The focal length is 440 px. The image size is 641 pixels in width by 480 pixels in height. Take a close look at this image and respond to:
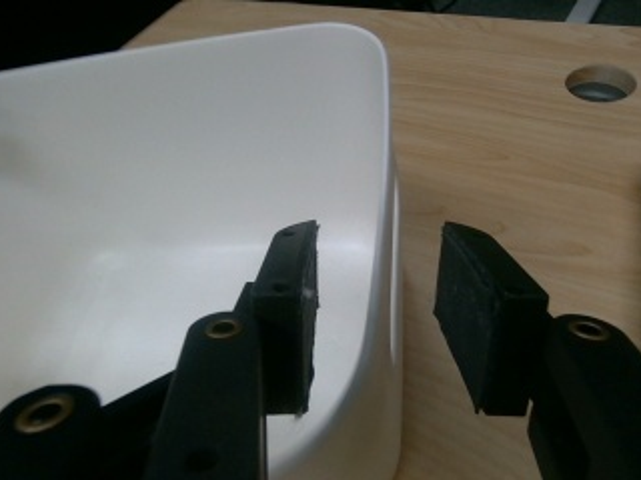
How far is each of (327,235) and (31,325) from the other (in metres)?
0.20

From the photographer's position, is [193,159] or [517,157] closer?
[193,159]

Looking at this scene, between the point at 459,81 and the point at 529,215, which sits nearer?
the point at 529,215

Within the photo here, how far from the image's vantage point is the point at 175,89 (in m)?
0.23

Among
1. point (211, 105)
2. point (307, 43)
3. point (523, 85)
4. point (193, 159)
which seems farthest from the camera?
point (523, 85)

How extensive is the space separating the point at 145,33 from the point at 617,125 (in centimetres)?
56.8

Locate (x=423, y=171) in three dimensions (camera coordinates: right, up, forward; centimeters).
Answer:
(7.7, 5.2, 32.3)

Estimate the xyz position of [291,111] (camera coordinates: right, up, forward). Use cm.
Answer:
(-1.5, 6.8, 22.9)

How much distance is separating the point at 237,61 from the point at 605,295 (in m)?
0.23

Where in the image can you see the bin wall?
[383, 249]

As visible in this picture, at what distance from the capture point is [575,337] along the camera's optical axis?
6.6cm

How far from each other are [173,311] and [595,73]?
1.235 feet

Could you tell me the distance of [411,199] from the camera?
30.9cm

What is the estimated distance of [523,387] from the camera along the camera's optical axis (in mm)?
74

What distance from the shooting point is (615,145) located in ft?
0.97

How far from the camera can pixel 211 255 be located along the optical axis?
11.81 inches

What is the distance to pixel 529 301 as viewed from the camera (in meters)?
0.07

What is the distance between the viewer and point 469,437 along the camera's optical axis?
0.21 metres
